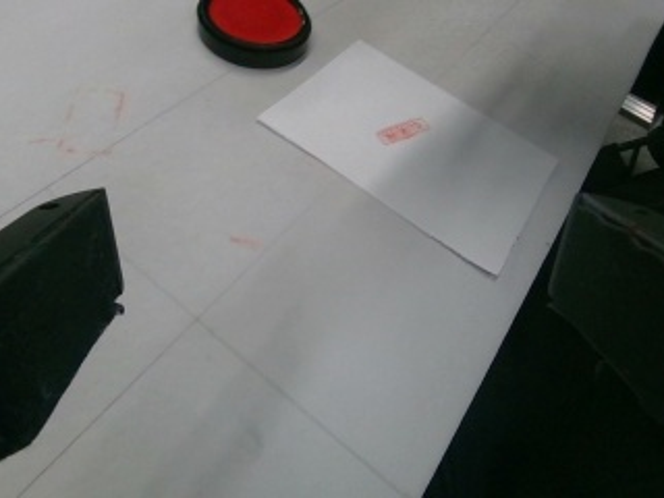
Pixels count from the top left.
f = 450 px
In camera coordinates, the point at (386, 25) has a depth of 313 millimetres.
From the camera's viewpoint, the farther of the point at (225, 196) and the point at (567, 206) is the point at (567, 206).
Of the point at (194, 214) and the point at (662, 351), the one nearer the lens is the point at (662, 351).
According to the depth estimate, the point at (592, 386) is 216 millimetres from the camera.
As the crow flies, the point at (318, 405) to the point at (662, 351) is 126 millimetres.
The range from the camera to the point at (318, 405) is 173 millimetres.
